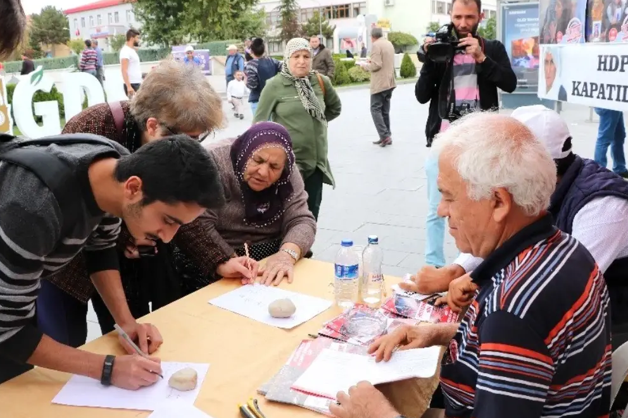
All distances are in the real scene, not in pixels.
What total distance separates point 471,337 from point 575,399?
25 cm

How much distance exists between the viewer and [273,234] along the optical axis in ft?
8.46

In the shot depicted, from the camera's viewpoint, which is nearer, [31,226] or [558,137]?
[31,226]

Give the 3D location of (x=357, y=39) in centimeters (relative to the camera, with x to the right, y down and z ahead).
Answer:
(307, -1193, 3907)

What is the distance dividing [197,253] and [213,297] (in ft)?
0.97

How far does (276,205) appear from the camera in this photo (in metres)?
2.55

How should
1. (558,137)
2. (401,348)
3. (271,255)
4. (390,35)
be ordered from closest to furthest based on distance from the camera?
(401,348)
(558,137)
(271,255)
(390,35)

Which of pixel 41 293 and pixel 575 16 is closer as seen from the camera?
pixel 41 293

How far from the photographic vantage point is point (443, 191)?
1443 mm

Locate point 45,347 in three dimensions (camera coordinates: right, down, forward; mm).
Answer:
(-679, 351, 1375)

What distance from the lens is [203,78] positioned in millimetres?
2267

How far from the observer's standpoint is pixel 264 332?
1.77 meters

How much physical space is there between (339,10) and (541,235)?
4703 centimetres

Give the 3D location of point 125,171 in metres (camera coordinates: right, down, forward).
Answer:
(-0.47, -0.09, 1.36)

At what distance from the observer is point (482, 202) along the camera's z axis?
1.34 metres

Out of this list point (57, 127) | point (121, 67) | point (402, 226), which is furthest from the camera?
point (121, 67)

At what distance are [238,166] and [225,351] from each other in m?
1.06

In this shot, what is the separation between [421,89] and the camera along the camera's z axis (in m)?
3.85

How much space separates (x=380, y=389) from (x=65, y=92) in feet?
25.7

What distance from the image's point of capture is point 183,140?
1.39m

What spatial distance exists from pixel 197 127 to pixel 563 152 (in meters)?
1.36

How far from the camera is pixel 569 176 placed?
6.52 feet

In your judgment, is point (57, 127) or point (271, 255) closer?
point (271, 255)
